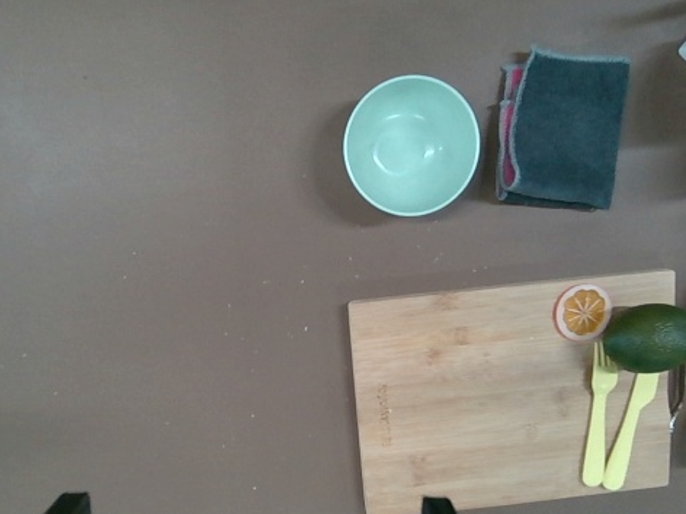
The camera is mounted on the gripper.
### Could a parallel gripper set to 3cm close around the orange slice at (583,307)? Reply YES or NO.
NO

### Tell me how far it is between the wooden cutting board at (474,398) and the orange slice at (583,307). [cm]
14.1cm

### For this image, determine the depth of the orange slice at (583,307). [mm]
556mm

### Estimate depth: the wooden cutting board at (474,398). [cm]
57.6cm

